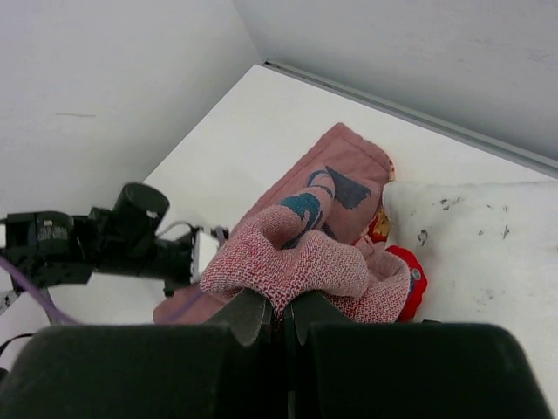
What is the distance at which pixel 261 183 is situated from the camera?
616 millimetres

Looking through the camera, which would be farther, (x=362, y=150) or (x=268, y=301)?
(x=362, y=150)

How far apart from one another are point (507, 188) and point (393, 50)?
1.079 ft

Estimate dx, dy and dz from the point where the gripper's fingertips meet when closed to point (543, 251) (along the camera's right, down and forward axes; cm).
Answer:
(20.4, 0.9, 11.3)

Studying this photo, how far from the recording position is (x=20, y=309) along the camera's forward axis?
2.320ft

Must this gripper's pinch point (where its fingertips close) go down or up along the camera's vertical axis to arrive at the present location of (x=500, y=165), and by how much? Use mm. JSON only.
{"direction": "up", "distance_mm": 85}

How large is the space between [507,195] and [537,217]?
3.4 cm

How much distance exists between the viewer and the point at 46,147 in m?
0.688

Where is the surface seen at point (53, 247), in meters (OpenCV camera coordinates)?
(-0.234, 0.039, 0.353)

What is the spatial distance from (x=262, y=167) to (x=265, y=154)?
0.090 feet

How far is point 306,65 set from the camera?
74.3cm

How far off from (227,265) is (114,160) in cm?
77.8

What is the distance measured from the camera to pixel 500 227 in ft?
0.938

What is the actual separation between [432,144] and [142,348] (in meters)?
0.567

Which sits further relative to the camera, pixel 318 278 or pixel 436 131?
pixel 436 131

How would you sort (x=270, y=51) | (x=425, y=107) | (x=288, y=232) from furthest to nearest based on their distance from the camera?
(x=270, y=51) → (x=425, y=107) → (x=288, y=232)

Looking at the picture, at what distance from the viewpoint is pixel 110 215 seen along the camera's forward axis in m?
0.385

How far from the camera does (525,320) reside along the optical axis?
0.241m

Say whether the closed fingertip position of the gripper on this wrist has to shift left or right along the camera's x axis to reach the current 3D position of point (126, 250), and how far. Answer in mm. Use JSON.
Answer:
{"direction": "left", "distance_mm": 177}

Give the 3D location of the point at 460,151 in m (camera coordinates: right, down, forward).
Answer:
(0.268, -0.087, 0.507)

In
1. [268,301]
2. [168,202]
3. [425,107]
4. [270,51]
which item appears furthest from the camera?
[270,51]

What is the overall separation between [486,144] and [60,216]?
0.580m

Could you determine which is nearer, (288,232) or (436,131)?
(288,232)

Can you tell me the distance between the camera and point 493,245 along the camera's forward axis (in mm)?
278

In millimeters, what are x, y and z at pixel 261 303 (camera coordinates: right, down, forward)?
(-5, 25, 93)

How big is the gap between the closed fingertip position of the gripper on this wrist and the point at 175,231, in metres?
0.523

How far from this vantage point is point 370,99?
640 mm
